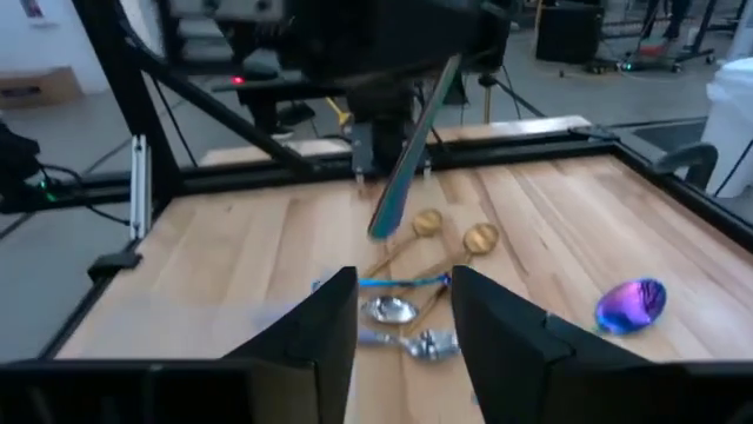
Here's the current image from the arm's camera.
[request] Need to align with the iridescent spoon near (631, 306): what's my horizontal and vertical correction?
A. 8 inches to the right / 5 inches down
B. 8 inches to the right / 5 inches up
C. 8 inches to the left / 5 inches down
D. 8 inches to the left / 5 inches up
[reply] A. 8 inches to the right / 5 inches down
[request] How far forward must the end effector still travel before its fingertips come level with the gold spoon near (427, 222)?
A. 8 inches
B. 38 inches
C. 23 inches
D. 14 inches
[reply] D. 14 inches
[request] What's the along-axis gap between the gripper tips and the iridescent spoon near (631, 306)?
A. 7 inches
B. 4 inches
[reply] A. 7 inches
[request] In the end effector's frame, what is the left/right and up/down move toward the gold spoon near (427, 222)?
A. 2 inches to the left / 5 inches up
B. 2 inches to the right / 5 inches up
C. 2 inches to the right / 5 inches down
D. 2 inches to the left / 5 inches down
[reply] C. 2 inches to the right / 5 inches down
